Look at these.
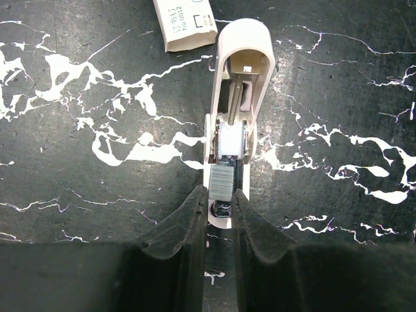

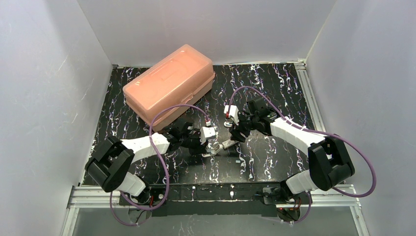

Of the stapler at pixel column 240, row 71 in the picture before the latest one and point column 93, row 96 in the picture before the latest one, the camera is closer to the stapler at pixel column 240, row 71 in the picture before the latest one.
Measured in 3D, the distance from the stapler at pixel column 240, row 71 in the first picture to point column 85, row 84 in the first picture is 10.1 centimetres.
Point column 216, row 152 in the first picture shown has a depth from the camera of 15.3 centimetres.
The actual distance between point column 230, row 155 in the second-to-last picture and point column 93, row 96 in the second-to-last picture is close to 8.8 centimetres.
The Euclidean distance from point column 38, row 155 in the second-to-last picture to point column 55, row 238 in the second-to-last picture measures 4.9 centimetres.
